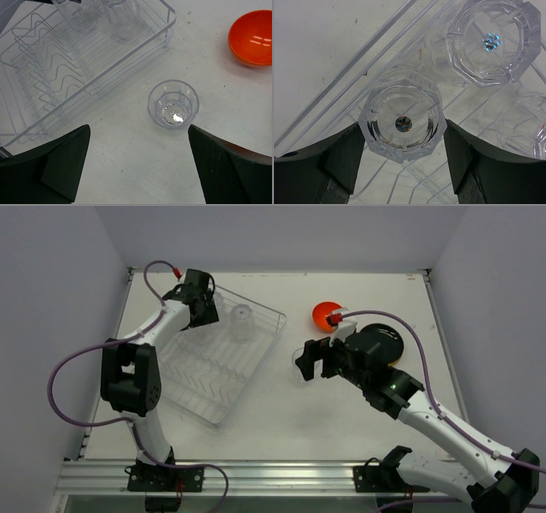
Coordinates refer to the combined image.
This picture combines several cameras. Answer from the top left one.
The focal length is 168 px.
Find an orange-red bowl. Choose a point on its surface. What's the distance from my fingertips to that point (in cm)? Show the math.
Where the fingertips would meet: at (137, 124), depth ≈ 14.9 cm
Orange-red bowl: at (251, 38), depth ≈ 32.6 cm
Forward = object depth − fingertip depth = 32.6 − 14.9 = 17.7 cm
Right of the fingertips ≈ 22.4 cm
Down from the fingertips ≈ -14.9 cm
Distance = √(forward² + right² + down²) = √(17.7² + 22.4² + (-14.9)²) = 32.2 cm
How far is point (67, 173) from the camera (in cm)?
10.4
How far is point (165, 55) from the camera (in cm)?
39.0
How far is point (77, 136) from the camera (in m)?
0.121
